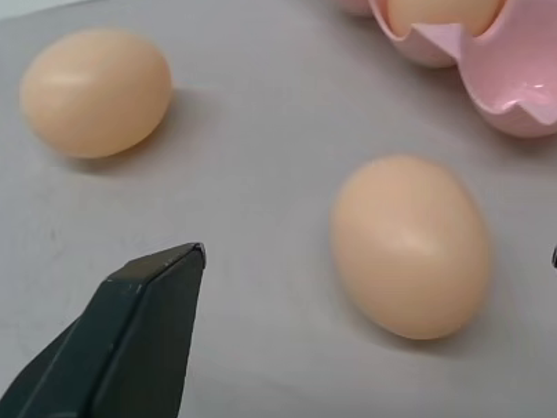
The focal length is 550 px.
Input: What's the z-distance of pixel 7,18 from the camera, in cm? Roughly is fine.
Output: about 26 cm
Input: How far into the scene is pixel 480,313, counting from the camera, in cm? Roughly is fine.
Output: about 14 cm
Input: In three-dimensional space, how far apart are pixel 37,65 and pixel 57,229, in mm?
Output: about 52 mm
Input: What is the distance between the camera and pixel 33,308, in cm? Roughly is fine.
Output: about 16 cm
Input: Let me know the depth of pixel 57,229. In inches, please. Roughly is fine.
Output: about 7 in
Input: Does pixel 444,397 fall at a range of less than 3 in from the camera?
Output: no
